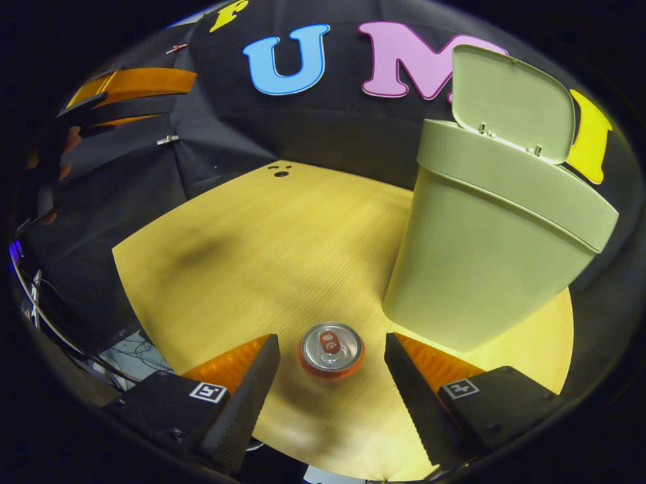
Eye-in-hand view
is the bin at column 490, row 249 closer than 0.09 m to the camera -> nope
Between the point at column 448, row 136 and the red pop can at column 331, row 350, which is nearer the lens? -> Between the red pop can at column 331, row 350 and the point at column 448, row 136, the one more in the foreground is the point at column 448, row 136.
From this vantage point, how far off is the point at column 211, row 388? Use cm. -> The z-distance from the camera to the point at column 211, row 388 is 6.2 cm.
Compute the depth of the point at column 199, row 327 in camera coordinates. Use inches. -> Measured from the camera, the point at column 199, row 327 is 10.4 in away.
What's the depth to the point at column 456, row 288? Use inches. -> The range from the camera to the point at column 456, row 288 is 6.9 in.
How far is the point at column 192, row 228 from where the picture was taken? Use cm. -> From the viewpoint of this photo, the point at column 192, row 228 is 47.4 cm away.
